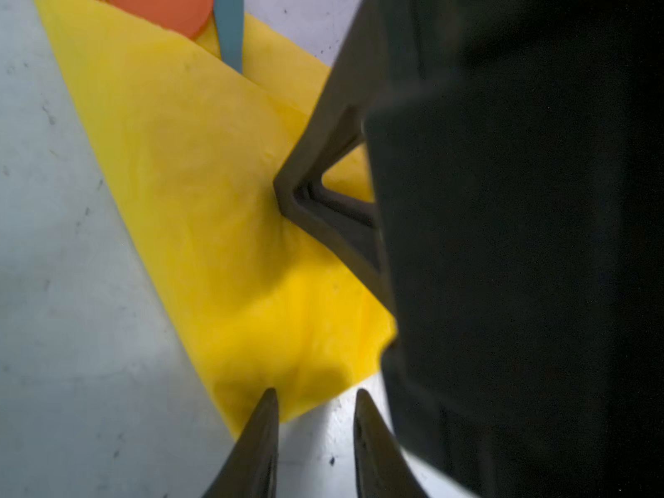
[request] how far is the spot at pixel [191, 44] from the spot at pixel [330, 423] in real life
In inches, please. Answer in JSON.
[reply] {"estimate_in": 5.8}
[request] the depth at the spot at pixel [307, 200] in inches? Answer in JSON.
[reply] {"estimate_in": 4.0}
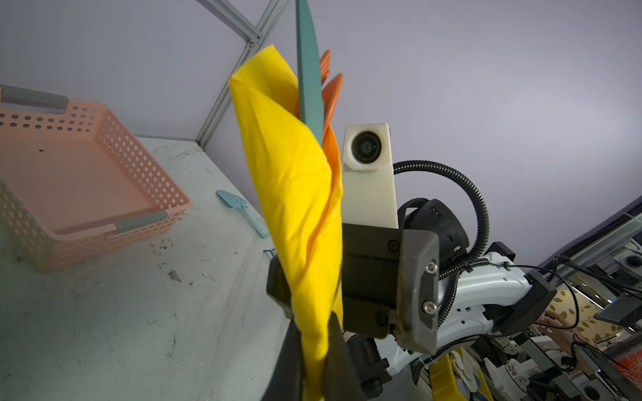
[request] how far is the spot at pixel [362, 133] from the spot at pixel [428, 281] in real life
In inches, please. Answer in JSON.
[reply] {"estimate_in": 4.0}
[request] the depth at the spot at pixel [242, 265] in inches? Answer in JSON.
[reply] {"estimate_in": 21.4}
